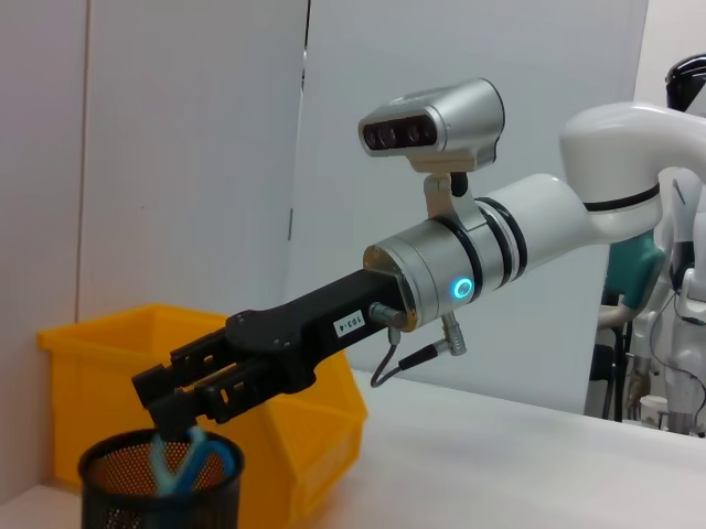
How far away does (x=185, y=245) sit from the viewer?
669 millimetres

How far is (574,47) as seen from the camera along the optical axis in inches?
30.22

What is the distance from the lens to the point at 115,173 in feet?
1.813

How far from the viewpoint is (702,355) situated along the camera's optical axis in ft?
5.518

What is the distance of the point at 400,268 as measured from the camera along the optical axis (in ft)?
1.236

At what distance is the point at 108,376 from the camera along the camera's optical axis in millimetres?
482

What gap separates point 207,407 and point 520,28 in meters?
0.621

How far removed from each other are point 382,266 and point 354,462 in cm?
23.0

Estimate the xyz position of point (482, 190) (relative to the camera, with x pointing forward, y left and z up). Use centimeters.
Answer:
(82.0, -16.7, 9.4)

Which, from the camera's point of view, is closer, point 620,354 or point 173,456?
point 173,456

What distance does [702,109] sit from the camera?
6.066 ft

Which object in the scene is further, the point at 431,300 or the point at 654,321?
the point at 654,321

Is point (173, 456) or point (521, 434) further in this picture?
point (521, 434)

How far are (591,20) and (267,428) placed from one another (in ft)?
1.951

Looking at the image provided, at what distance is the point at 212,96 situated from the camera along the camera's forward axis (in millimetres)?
672

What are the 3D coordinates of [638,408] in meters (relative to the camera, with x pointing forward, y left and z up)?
(2.069, -0.892, -0.432)

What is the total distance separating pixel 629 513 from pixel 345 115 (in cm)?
55.1

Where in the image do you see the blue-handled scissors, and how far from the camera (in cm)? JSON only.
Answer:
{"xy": [185, 466], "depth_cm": 38.2}
